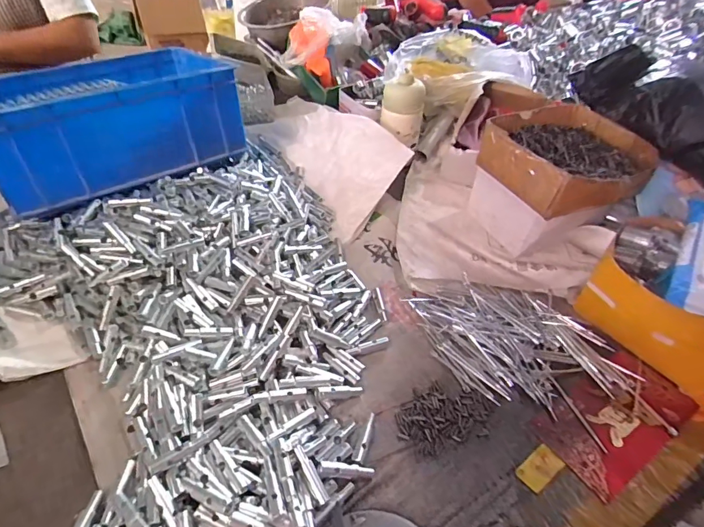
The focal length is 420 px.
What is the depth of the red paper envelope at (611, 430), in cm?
43.8
